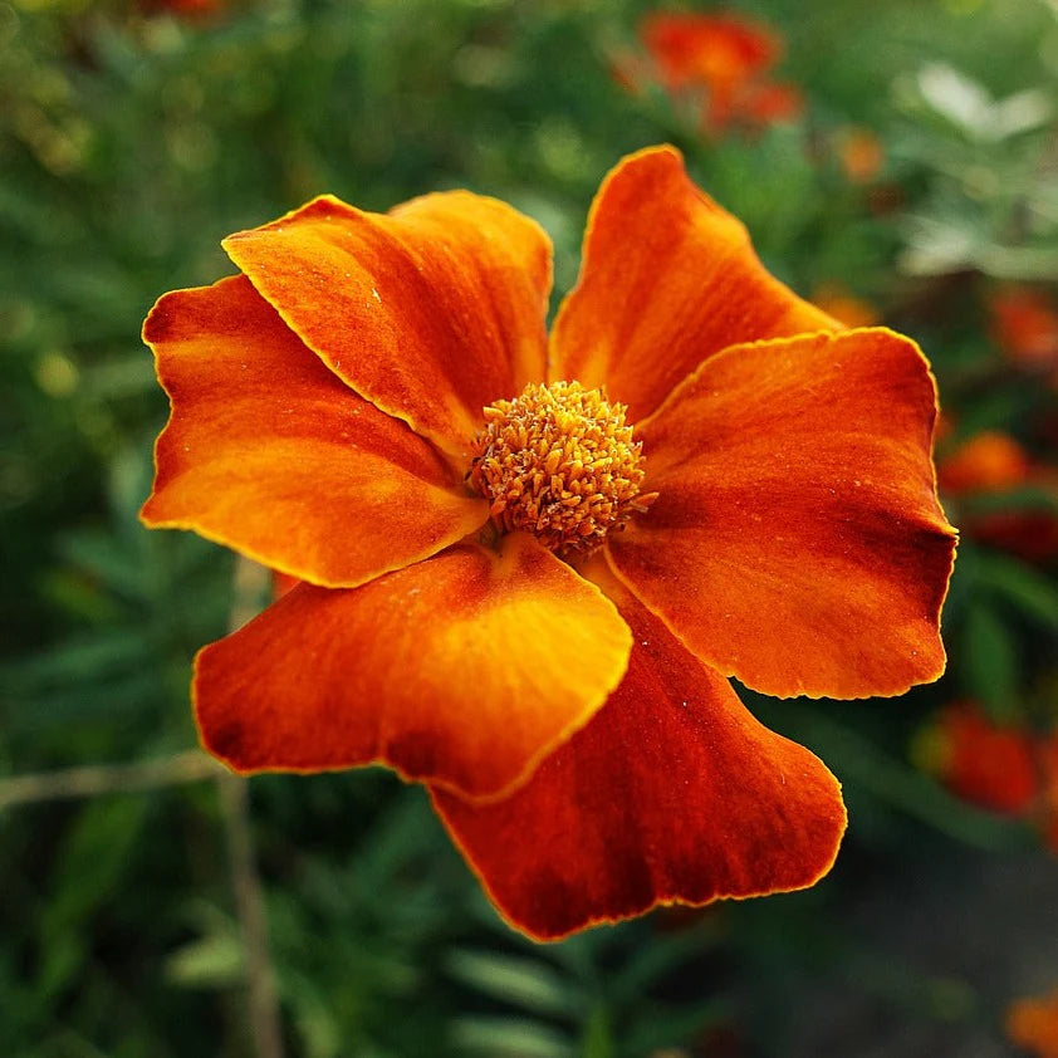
If you measured from the camera, would the green leaf seen at (515, 980) or the flower center disc be closer?
the flower center disc
If you measured from the camera, would point (29, 354) or point (870, 376) be closer?
point (870, 376)
Roughly how far is the marigold flower seen at (552, 530) from the orange petal seen at (417, 670) in the actual scene in millimetres? Roughly is fine.
18 mm
i need the depth for the orange petal seen at (417, 670)
Use millimetres. Roughly is fine.
86 mm
